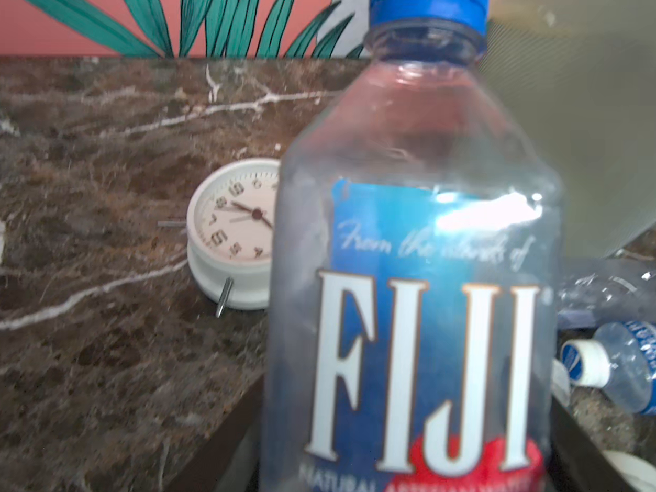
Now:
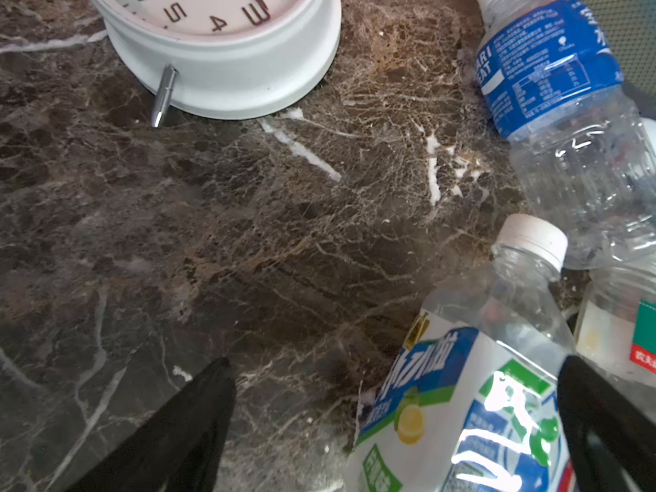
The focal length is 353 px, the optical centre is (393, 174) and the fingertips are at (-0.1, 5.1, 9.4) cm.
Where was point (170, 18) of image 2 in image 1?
[233, 252]
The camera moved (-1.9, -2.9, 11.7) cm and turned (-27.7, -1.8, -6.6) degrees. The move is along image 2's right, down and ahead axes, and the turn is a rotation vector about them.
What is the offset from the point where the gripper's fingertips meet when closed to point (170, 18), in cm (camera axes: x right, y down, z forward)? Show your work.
In image 1: (233, 252)
Lens distortion: small
With the camera's turn undone = (233, 252) rotated by (27.7, 1.8, 6.6) degrees = (245, 59)
Shift in x = 245 - 170 = 75 px
Pixels from centre = 245 - 393 = -148 px
Depth = (focal length × move right - pixels from centre × move ahead) / shift = (353 × (-1.9) - (-148) × 11.7) / 75 = (-670.7 - (-1731.6)) / 75 = 1060.9 / 75 = 14.1 cm
Right of the camera ≈ -8.9 cm
Down from the camera ≈ -5.8 cm
From the fingertips = (right, down, depth) - fingertips = (-8.9, -5.8, 14.1) - (-0.1, 5.1, 9.4) = (-8.8, -10.9, 4.7) cm
Between the fingers? no
